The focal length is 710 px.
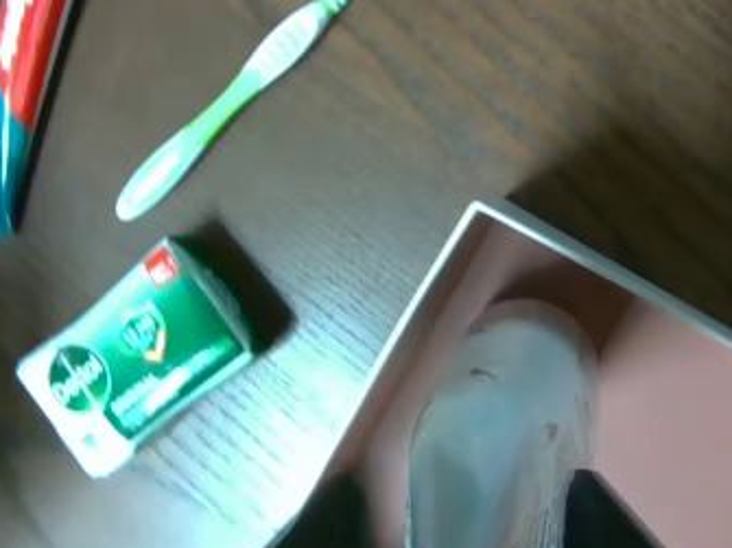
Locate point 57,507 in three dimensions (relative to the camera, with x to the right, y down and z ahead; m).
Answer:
(-0.133, 0.103, 0.332)

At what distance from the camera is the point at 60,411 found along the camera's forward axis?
292mm

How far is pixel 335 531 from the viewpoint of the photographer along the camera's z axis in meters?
0.075

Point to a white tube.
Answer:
(503, 413)

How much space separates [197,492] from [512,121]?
20.2 cm

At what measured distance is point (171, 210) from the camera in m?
0.301

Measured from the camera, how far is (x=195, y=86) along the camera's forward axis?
0.292 m

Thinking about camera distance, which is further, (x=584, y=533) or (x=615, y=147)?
(x=615, y=147)

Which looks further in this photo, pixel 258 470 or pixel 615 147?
pixel 258 470

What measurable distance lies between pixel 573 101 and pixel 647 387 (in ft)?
0.362

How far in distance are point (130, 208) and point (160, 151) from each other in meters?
0.027

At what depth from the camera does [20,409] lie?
33.1 centimetres

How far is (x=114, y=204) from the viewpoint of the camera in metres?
0.307

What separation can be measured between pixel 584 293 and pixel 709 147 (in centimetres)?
7.0

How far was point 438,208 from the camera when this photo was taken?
0.270 meters

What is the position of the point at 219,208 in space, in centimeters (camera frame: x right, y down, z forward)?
(-5.7, -2.6, 29.5)

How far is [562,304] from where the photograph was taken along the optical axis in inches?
10.22

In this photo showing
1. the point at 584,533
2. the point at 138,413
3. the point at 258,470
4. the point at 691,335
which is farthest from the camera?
the point at 258,470
